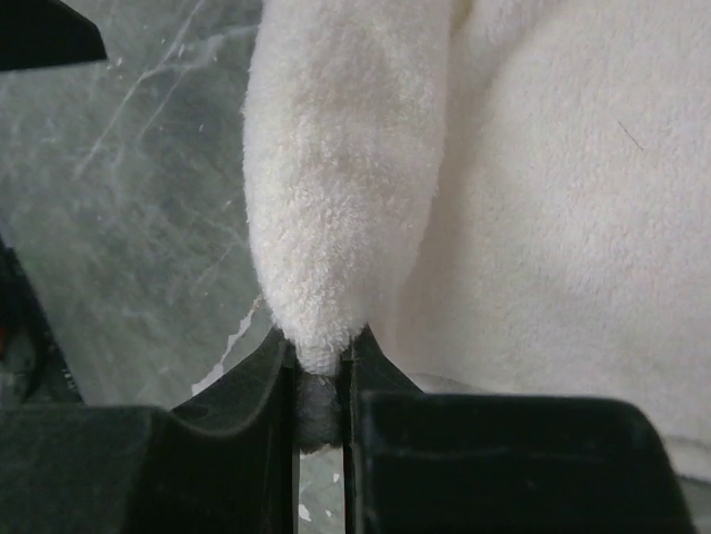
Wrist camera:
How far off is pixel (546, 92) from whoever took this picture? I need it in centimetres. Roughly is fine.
15

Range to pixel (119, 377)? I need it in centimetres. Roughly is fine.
31

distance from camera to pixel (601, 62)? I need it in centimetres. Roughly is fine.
14

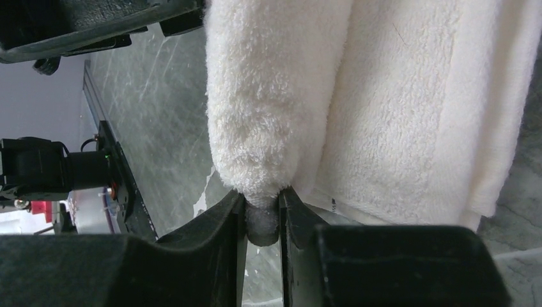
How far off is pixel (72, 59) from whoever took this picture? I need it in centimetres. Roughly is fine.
60

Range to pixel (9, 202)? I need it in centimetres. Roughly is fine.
38

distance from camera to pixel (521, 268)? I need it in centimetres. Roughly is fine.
10

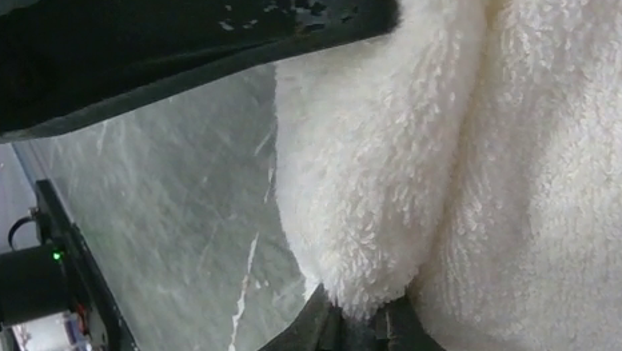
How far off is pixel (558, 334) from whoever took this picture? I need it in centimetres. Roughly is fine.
12

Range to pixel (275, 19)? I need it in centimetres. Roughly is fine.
11

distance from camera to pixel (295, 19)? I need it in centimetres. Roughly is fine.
11

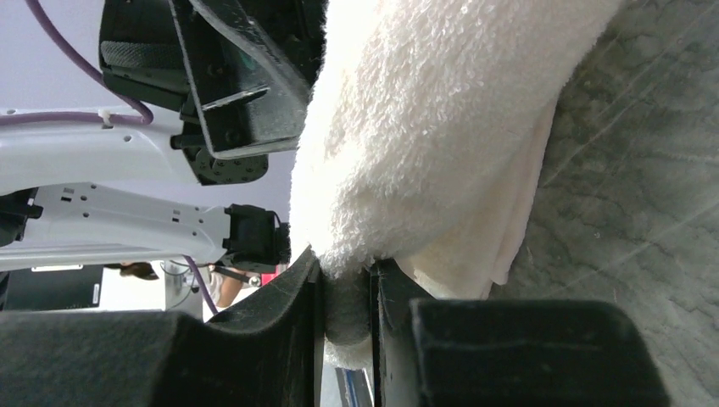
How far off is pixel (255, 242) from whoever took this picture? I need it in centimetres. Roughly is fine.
50

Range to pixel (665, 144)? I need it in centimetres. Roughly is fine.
9

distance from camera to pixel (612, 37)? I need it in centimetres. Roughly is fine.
10

